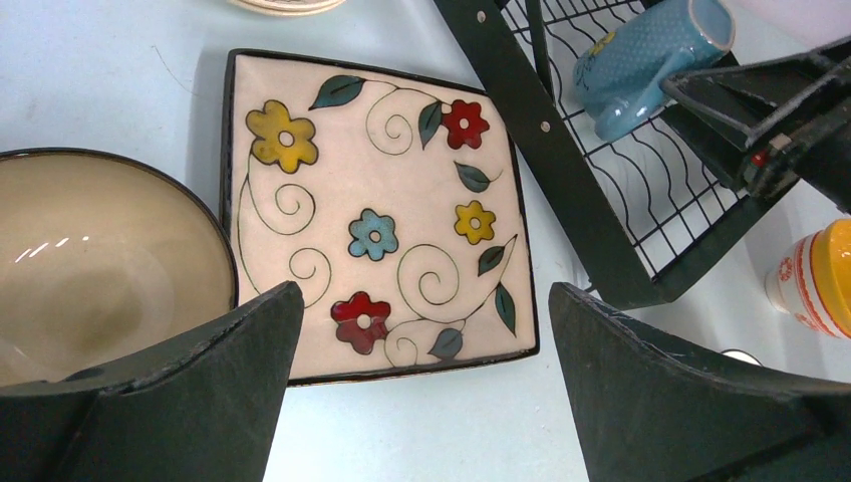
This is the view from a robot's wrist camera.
What does the square floral plate measure across? 209 mm
Which is nearer to us in this shot, the square floral plate or the brown bowl? the brown bowl
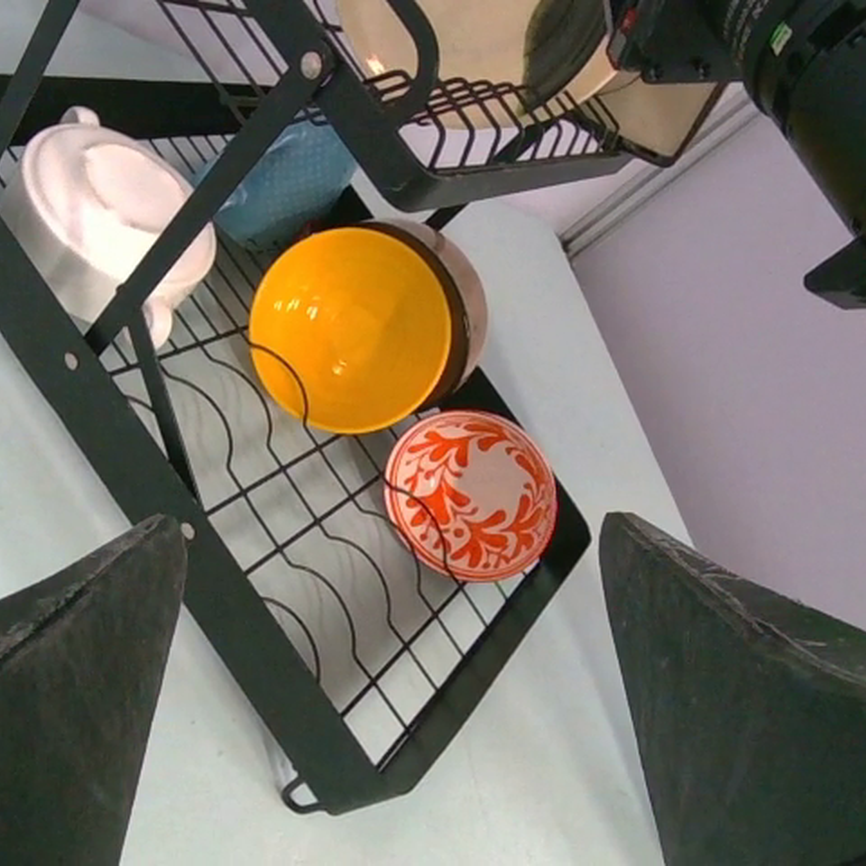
What does the red-patterned bowl at (x=471, y=495) measure across? 111 mm
Which is nearer to us in this shot, the white two-handled cup or the red-patterned bowl at (x=471, y=495)? the white two-handled cup
